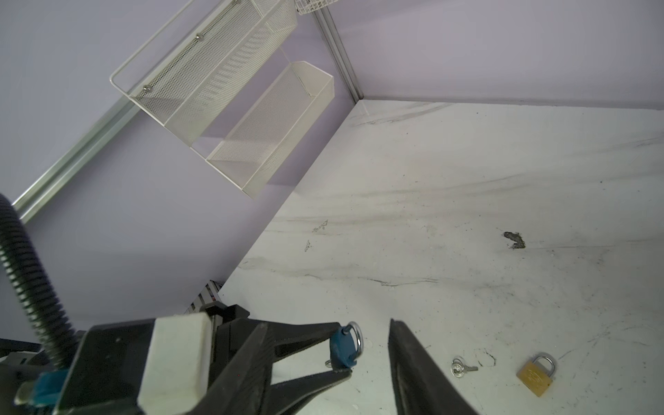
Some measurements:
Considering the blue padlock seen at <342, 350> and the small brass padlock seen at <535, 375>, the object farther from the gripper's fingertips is the small brass padlock.
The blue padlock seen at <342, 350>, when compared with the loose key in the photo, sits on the left.
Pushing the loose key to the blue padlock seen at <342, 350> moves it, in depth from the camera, closer
